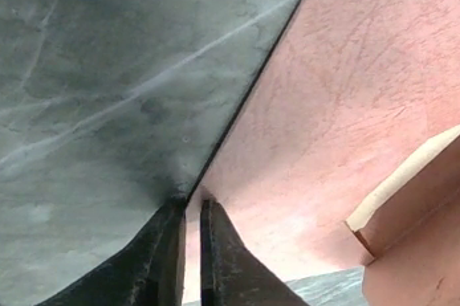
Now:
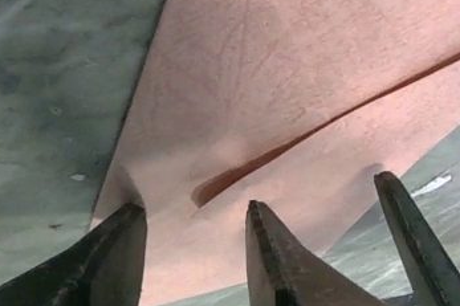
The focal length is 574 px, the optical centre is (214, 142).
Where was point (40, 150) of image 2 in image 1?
[160, 170]
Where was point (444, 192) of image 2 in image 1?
out of view
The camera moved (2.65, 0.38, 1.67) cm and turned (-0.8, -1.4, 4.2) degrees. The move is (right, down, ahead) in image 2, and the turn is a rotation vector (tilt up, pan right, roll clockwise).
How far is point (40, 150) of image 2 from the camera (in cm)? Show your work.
In image 1: (160, 170)
Lens distortion: small
Corrected for the turn = (160, 170) rotated by (0.8, 1.4, -4.2) degrees = (176, 165)
Disparity in x = 176 - 40 = 136 px
Pixels from centre = 176 - 214 = -38 px
Depth = (focal length * move right - pixels from centre * move ahead) / disparity = (574 * 2.65 - (-38) * 1.67) / 136 = (1521.1 - (-63.46)) / 136 = 1584.56 / 136 = 11.7 cm
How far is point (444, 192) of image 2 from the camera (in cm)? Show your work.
In image 1: out of view, so can't triangulate
Depth: about 24.3 cm
